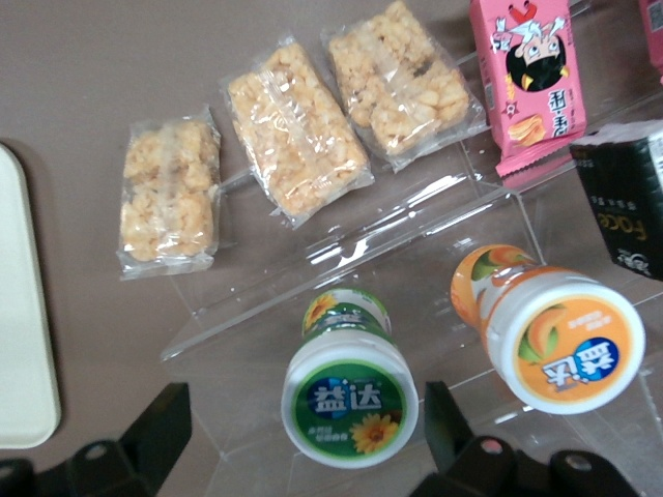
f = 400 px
Any idea how wide the orange gum at pixel (548, 326) is? Round it.
about 2 inches
Whats the length of the orange gum at pixel (548, 326)
Round it.
about 4 inches
The orange gum at pixel (548, 326) is how far from the green gum at pixel (349, 391)? Round it.
about 3 inches
what is distance of the orange gum at pixel (548, 326) to the camera
Round it.
about 6 inches
